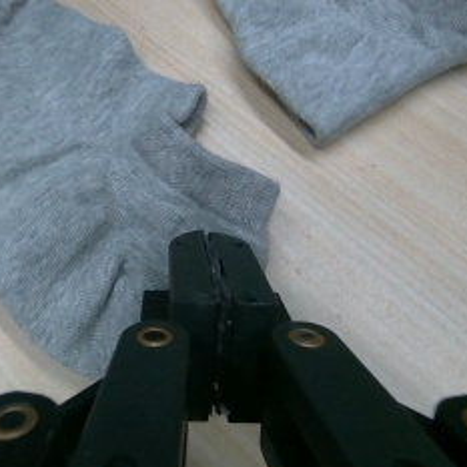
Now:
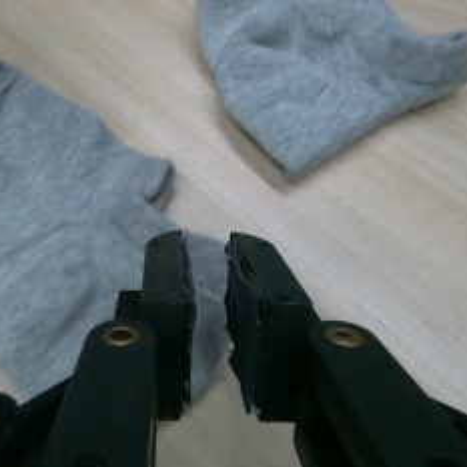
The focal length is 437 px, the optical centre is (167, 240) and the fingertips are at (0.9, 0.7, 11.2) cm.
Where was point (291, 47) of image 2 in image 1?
out of view
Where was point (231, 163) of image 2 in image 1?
[249, 124]
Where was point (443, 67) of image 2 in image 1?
out of view
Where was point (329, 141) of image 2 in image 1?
[366, 99]
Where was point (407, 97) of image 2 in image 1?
[456, 49]
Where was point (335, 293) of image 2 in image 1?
[371, 276]
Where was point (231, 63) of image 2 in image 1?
[251, 6]
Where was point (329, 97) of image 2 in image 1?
[365, 48]
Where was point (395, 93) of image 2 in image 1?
[442, 44]
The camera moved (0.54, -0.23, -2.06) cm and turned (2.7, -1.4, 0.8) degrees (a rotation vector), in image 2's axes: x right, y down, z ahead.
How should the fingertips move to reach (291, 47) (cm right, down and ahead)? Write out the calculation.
In image 1: out of view, so can't triangulate
Depth by eye ≈ 16.4 cm
Right of the camera = (x − centre x) × depth / focal length = (291 − 167) × 16.4 / 437 = 4.7 cm
Down from the camera = (y − centre y) × depth / focal length = (47 − 240) × 16.4 / 437 = -7.2 cm
From the fingertips = (right, down, depth) − fingertips = (4.7, -7.2, 16.4) − (0.9, 0.7, 11.2) = (3.8, -7.9, 5.2) cm
Between the fingers? no
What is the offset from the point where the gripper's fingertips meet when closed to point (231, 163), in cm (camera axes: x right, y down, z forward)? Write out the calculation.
In image 1: (249, 124)
Lens distortion: small
Corrected for the turn = (249, 124) rotated by (-2.7, 1.4, -0.8) degrees = (258, 144)
Parallax in x = 258 − 231 = 27 px
Pixels from centre = 258 − 167 = 91 px
Depth = (focal length × move right − pixels from centre × move ahead) / parallax = (437 × 0.54 − 91 × (-2.06)) / 27 = (235.98 − (-187.46)) / 27 = 423.44 / 27 = 15.7 cm
Right of the camera = (x − centre x) × depth / focal length = (231 − 167) × 15.7 / 437 = 2.3 cm
Down from the camera = (y − centre y) × depth / focal length = (163 − 240) × 15.7 / 437 = -2.8 cm
From the fingertips = (right, down, depth) − fingertips = (2.3, -2.8, 15.7) − (0.9, 0.7, 11.2) = (1.4, -3.5, 4.5) cm
Between the fingers? no
